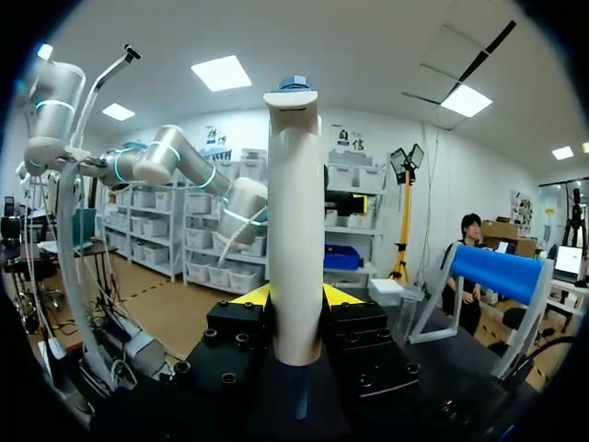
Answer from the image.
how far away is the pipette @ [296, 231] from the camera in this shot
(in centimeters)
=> That's 7.9 cm.
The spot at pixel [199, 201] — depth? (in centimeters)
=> Roughly 203.7 cm.
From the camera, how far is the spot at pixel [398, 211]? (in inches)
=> I'd estimate 91.9 in.
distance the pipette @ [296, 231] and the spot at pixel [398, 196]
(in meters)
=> About 2.617 m, straight-line.
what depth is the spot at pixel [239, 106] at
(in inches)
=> 101.5 in or so.
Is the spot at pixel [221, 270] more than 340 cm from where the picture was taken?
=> nope
